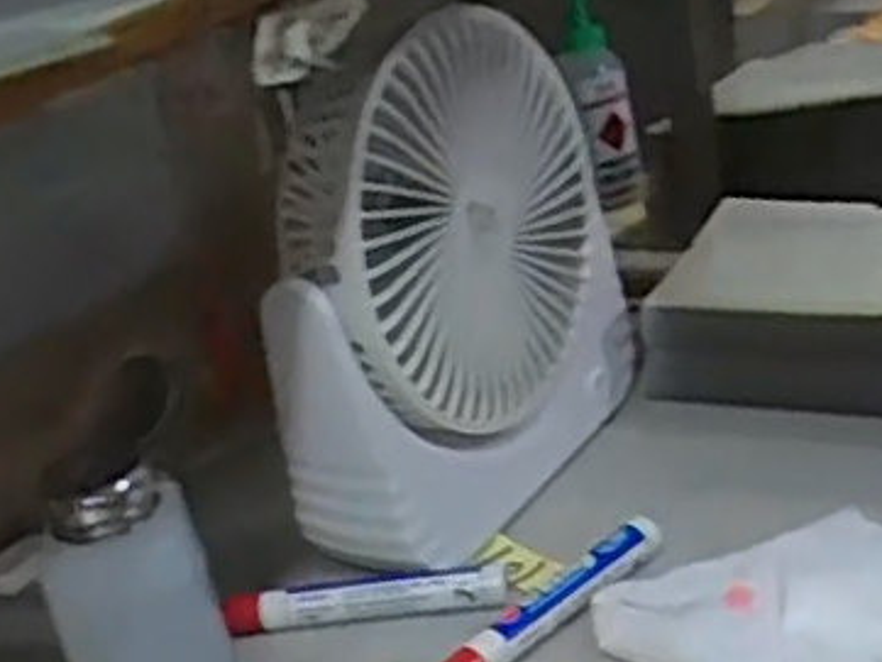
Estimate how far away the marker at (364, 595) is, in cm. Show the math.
Edge pixels: (223, 615), (507, 584)
Real span across the view ≈ 11.1 cm
Span in pixels = √((507 - 223)² + (615 - 584)²) = 286 px
Focal length ≈ 1390 px
Depth = focal length · real span / span in pixels = 1390 · 11.1 / 286 = 53.9 cm
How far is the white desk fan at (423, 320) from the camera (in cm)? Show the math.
Edge pixels: (394, 40), (488, 538)
Real span across the view ≈ 20.8 cm
Span in pixels = √((488 - 394)² + (538 - 40)²) = 507 px
Depth = focal length · real span / span in pixels = 1390 · 20.8 / 507 = 57.0 cm
